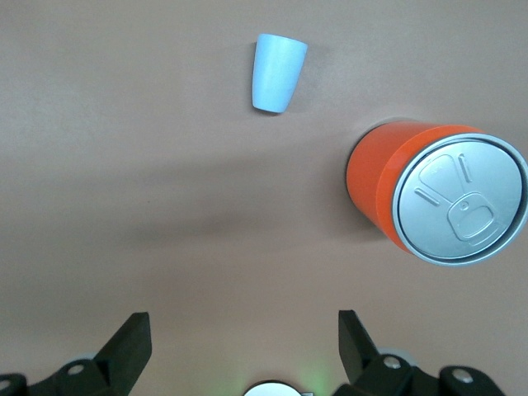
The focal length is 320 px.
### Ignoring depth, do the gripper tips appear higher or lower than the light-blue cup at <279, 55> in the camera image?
lower

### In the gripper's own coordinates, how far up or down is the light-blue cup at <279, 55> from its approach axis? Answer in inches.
up by 9.3 in

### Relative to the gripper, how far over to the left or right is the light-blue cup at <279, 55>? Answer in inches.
right by 1.3 in

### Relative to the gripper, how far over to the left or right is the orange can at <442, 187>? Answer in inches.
right by 8.7 in

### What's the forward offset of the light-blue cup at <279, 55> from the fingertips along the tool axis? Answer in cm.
33.6 cm

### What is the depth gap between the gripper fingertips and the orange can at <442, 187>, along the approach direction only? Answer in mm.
216 mm

